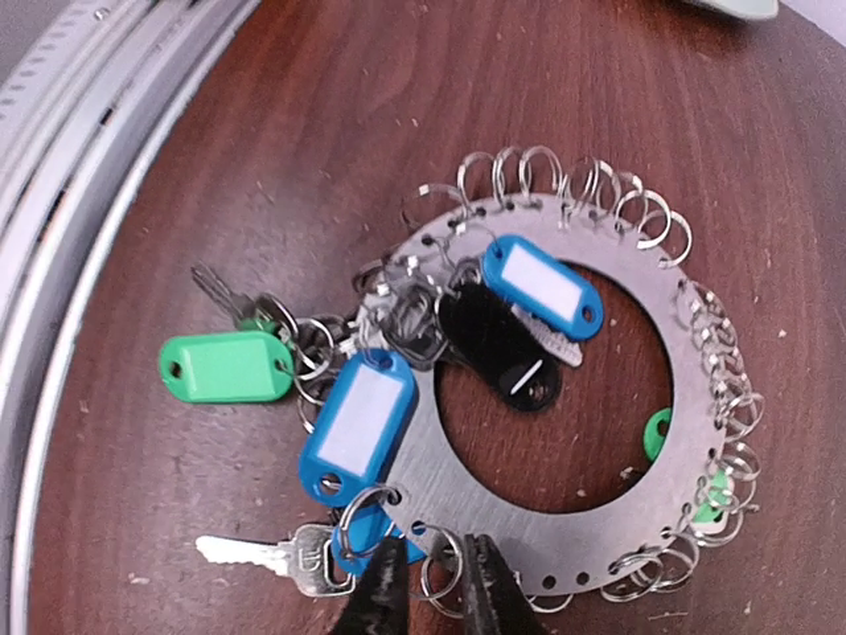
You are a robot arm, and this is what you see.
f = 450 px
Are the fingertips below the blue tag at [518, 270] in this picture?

yes

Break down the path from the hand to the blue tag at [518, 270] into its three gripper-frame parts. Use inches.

1.1 to the right / 1.7 up / 3.0 forward

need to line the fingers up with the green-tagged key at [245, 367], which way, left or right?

left

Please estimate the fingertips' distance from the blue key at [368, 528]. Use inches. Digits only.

1.4

